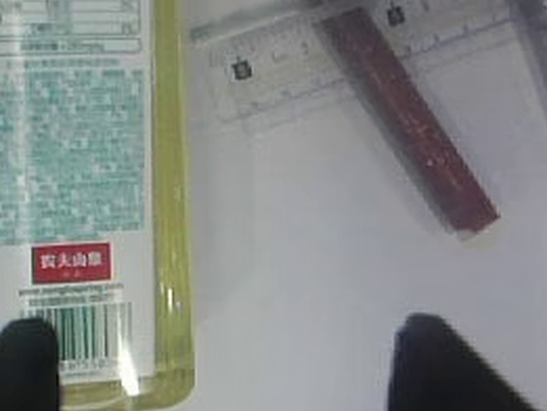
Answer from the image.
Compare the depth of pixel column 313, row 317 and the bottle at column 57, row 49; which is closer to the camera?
The bottle at column 57, row 49
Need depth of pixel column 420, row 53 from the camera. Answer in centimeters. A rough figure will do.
Around 32 centimeters
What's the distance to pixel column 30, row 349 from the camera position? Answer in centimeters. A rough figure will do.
Around 11 centimeters
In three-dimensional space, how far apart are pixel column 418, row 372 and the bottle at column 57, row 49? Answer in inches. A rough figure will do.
Around 6 inches
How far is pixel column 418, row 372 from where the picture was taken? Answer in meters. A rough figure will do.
Around 0.11 meters
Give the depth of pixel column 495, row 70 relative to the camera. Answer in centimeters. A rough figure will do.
Around 33 centimeters
